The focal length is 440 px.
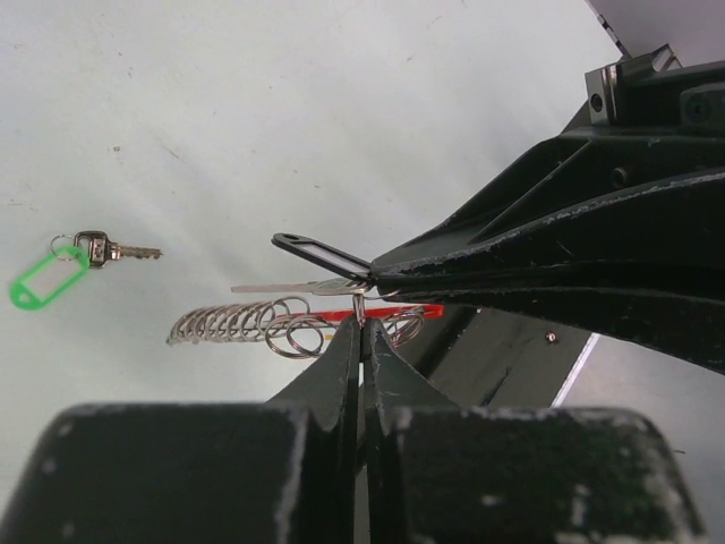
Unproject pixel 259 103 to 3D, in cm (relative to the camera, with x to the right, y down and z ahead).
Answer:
(-8.5, -13.7, 35.2)

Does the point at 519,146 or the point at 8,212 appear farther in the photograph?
the point at 519,146

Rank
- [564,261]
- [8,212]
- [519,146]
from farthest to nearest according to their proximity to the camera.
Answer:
[519,146] → [8,212] → [564,261]

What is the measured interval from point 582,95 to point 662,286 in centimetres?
49.3

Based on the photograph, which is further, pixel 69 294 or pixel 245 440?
pixel 69 294

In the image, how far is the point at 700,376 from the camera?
513mm

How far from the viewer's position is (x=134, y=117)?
1.028 ft

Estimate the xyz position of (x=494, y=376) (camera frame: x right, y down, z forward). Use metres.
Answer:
(0.116, 0.092, 0.399)

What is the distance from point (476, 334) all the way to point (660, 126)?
29.0cm

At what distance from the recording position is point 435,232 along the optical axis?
0.497 feet

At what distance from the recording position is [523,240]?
119 millimetres

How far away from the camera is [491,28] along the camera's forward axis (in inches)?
18.28

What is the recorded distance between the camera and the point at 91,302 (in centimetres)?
28.6

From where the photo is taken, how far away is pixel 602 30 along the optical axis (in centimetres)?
54.3

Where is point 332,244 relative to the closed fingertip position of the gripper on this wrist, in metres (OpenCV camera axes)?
(-0.026, -0.043, 0.208)

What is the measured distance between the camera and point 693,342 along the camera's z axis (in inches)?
3.93

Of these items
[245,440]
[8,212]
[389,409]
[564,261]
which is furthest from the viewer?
[8,212]

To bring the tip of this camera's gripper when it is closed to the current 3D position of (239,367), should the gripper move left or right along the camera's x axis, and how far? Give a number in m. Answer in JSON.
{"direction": "left", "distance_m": 0.089}

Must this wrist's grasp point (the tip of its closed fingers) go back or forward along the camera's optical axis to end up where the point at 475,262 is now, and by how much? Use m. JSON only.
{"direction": "back", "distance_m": 0.019}

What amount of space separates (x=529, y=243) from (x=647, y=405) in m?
0.464

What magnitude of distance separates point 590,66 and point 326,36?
334mm

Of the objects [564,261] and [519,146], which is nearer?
[564,261]

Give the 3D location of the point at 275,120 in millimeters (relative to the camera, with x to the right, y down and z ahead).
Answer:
(-73, -125, 355)

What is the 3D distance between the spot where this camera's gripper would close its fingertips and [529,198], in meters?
0.067

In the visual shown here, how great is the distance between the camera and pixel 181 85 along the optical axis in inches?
12.97

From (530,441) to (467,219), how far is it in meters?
0.124
